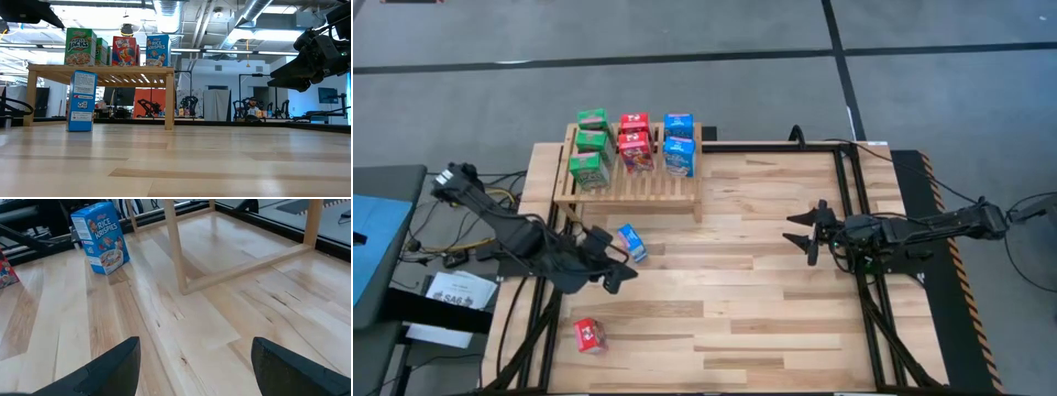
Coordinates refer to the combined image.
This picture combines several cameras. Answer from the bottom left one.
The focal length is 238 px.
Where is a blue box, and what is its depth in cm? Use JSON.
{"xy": [100, 237], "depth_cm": 45.4}
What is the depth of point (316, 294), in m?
0.32
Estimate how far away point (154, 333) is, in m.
0.32
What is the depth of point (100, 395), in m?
0.06
